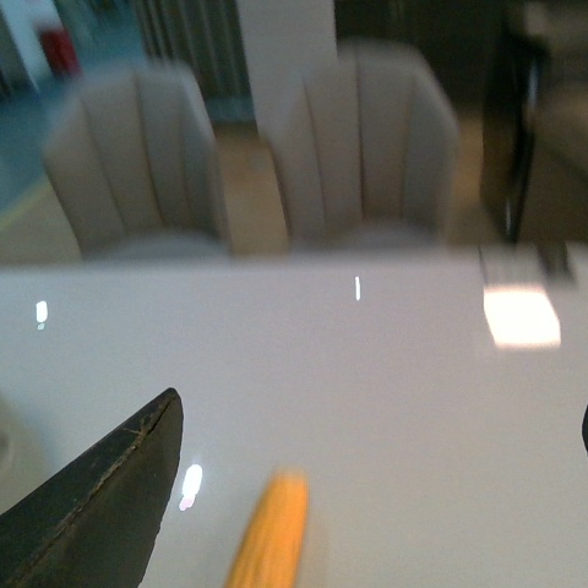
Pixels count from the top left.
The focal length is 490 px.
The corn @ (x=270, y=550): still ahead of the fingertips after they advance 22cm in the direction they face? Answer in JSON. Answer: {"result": false}
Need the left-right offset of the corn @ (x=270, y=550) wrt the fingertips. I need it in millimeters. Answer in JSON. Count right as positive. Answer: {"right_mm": -55}
